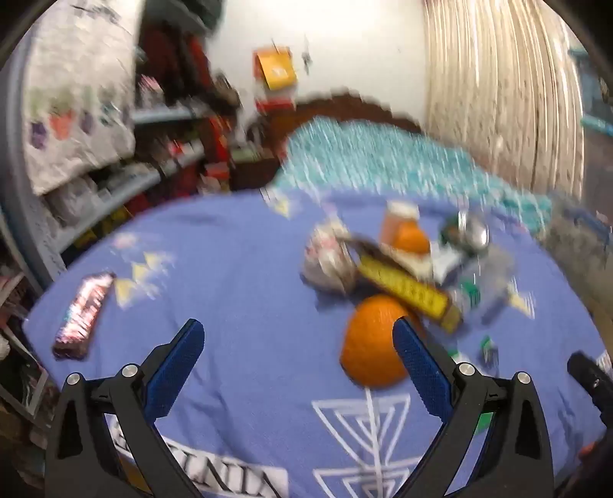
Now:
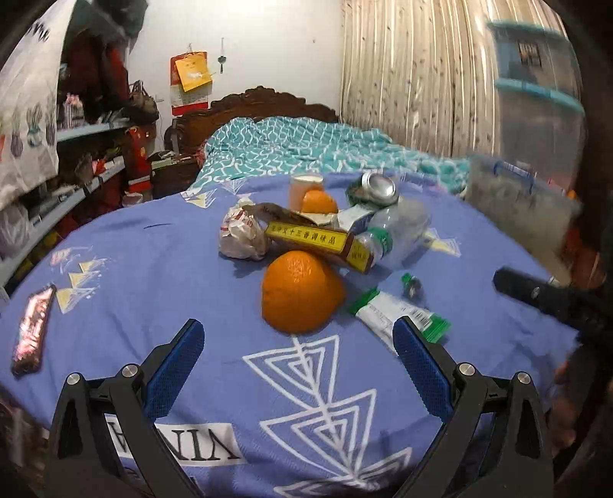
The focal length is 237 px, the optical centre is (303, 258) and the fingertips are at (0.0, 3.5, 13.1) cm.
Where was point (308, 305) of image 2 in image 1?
[388, 360]
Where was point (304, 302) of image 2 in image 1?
[385, 357]
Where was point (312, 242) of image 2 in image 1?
[408, 297]
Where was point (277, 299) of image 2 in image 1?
[360, 349]
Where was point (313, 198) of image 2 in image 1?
[407, 234]
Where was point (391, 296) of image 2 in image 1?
[467, 358]
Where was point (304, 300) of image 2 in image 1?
[385, 355]
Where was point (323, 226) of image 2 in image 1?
[421, 277]
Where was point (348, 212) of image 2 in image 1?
[441, 256]
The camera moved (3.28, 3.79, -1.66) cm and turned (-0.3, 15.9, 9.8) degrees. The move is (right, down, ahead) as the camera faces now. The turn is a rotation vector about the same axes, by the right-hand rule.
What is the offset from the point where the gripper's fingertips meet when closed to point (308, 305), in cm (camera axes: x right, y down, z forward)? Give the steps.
In image 1: (388, 360)
Lens distortion: too large to triangulate
Depth ≈ 21.4 cm
Right of the camera = (x - centre x) · depth / focal length = (308 - 303) · 21.4 / 237 = 0.5 cm
Down from the camera = (y - centre y) · depth / focal length = (305 - 258) · 21.4 / 237 = 4.2 cm
From the fingertips = (right, down, depth) - fingertips = (0.5, 4.2, 21.4) - (0.0, 3.5, 13.1) = (0.5, 0.7, 8.3) cm
Between the fingers? no
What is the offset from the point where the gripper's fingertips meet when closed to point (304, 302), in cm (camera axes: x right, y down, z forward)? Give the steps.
In image 1: (385, 357)
Lens distortion: too large to triangulate
Depth ≈ 21.3 cm
Right of the camera = (x - centre x) · depth / focal length = (304 - 303) · 21.3 / 237 = 0.1 cm
Down from the camera = (y - centre y) · depth / focal length = (302 - 258) · 21.3 / 237 = 4.0 cm
From the fingertips = (right, down, depth) - fingertips = (0.1, 4.0, 21.3) - (0.0, 3.5, 13.1) = (0.1, 0.5, 8.2) cm
Between the fingers? no
